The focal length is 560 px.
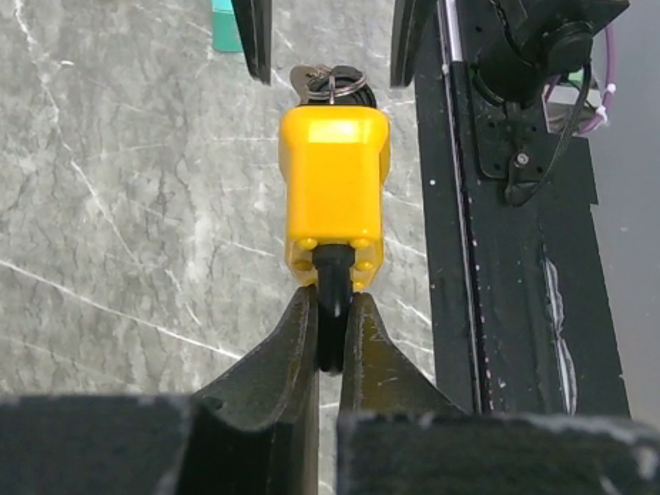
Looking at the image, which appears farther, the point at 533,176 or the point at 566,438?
the point at 533,176

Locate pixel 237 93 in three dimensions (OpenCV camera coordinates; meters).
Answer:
(-0.074, -0.123, 0.450)

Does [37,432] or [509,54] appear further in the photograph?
[509,54]

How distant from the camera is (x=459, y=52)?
0.502 meters

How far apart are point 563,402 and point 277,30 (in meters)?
0.381

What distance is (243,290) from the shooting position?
40.2 cm

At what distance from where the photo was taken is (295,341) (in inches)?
4.21

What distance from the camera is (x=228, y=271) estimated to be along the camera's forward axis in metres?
0.405

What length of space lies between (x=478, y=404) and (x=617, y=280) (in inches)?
6.51

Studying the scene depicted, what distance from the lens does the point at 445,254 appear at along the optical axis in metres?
0.443

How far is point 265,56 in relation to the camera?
0.494 ft

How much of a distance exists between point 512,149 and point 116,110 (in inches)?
12.58

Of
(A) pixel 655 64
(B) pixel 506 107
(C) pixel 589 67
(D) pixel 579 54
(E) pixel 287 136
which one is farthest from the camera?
(A) pixel 655 64

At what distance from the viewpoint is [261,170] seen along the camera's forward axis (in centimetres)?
43.3

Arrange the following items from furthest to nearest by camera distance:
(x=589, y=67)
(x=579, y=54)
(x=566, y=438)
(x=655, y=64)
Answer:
(x=655, y=64)
(x=589, y=67)
(x=579, y=54)
(x=566, y=438)

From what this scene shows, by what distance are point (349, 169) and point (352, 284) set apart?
0.028 metres

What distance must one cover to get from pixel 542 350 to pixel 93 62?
41.3cm

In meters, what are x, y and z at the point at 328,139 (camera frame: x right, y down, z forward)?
(0.000, -0.026, 0.135)

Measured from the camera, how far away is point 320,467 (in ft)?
0.153

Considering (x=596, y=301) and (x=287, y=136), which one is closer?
(x=287, y=136)

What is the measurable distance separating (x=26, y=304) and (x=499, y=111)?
0.394 metres

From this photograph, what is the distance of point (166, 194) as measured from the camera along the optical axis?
414 mm

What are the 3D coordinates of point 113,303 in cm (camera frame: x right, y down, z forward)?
(-14.5, 3.7, 38.5)
